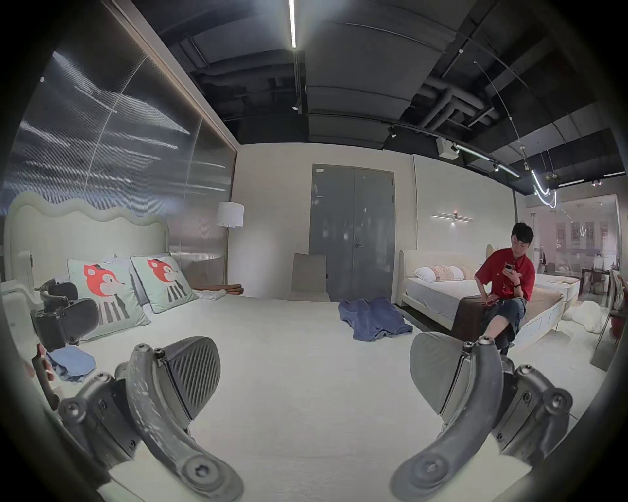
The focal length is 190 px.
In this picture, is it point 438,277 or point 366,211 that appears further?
point 366,211

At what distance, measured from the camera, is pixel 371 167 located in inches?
116.62

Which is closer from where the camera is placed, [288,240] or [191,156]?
[191,156]

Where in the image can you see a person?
(503, 289)

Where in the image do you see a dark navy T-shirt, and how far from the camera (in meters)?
[371,316], 0.983 meters

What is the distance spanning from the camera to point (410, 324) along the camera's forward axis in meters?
0.849

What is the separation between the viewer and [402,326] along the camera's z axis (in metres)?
0.816

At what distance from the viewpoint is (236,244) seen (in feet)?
9.500

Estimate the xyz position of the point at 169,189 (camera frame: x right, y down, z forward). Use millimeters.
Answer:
(-1462, -631, 1447)

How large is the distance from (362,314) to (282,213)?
2304 millimetres

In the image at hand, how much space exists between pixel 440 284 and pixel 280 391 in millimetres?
2515

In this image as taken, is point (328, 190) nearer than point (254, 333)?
No

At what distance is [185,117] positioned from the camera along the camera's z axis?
139.8 cm

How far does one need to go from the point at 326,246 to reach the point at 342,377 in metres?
2.516

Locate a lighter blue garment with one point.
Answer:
(72,362)

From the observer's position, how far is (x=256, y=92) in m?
2.460

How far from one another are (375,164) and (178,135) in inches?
118.53

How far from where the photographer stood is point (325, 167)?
116.18 inches

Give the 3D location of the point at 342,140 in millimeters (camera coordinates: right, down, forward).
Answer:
(496, -1916, 2813)

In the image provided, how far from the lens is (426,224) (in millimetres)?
2949
